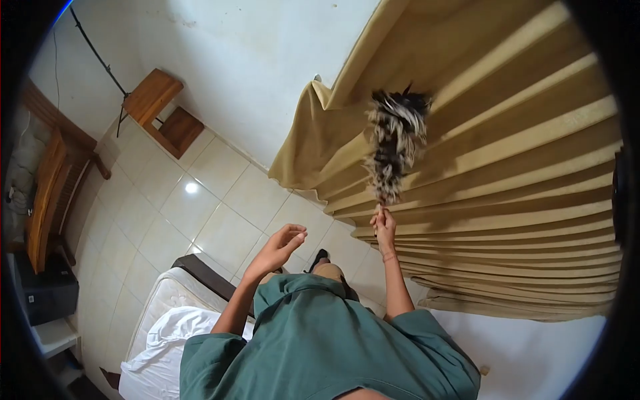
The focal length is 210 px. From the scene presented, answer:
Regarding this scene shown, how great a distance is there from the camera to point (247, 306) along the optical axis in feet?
1.280

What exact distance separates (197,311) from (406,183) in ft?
3.560

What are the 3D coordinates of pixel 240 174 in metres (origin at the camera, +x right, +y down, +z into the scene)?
(-0.593, -0.189, 1.499)

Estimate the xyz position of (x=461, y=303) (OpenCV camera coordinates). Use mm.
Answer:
(1215, 882, 1235)

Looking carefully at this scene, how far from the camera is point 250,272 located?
38.2 centimetres

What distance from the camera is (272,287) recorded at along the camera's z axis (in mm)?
575

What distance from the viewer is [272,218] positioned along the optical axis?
149.2 cm

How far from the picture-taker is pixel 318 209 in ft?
5.228

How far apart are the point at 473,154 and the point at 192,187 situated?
1.723 metres

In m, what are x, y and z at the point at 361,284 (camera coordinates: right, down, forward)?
(0.336, 0.650, 1.440)

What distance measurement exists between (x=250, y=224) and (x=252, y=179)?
1.128ft

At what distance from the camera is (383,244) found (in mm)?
567

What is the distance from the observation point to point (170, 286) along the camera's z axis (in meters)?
0.778

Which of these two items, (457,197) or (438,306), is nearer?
(457,197)

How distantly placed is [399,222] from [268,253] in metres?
0.658

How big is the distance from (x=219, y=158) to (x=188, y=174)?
0.957ft

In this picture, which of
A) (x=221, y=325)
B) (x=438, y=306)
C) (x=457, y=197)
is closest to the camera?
(x=221, y=325)

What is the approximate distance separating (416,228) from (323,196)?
794 mm

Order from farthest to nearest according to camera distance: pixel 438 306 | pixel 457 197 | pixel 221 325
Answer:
pixel 438 306
pixel 457 197
pixel 221 325

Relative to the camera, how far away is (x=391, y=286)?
49.7 cm

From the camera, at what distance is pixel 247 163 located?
1515 millimetres

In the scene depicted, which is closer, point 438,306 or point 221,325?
point 221,325

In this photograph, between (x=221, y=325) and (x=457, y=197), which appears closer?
(x=221, y=325)
